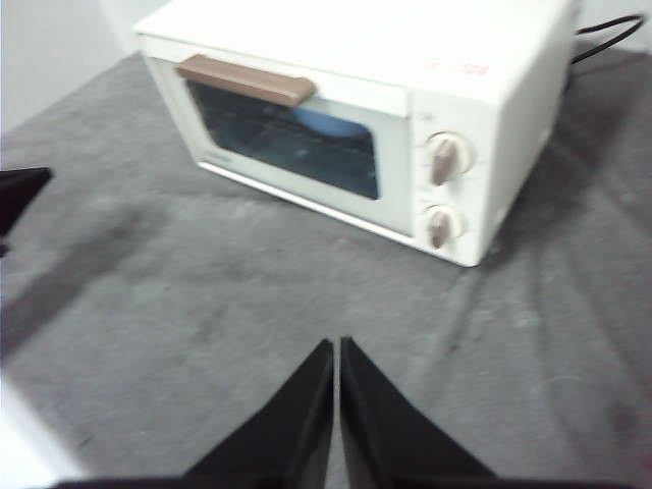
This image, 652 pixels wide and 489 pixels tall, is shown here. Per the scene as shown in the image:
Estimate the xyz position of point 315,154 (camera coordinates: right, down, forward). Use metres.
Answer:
(-0.018, -0.086, 0.443)

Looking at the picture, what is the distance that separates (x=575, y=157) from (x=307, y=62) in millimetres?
340

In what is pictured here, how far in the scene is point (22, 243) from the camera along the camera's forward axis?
1.873ft

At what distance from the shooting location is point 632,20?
594mm

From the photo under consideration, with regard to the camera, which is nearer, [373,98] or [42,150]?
[373,98]

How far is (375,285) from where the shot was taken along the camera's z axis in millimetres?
452

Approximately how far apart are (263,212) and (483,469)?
0.487 meters

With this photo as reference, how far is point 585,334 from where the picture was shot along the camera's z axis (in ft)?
1.282

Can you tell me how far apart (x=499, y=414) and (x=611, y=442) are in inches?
3.10

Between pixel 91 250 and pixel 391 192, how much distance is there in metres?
0.372

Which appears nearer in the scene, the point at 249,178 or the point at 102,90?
the point at 249,178

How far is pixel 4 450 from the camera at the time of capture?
402 mm

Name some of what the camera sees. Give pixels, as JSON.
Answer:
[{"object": "black cable", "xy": [614, 41]}]

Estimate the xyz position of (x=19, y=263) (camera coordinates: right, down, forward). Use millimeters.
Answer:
(-375, 24, 551)

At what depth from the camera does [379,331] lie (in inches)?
16.58

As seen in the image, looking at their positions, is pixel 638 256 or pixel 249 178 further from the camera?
pixel 249 178

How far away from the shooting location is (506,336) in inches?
15.74

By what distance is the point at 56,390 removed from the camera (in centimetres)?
43.4
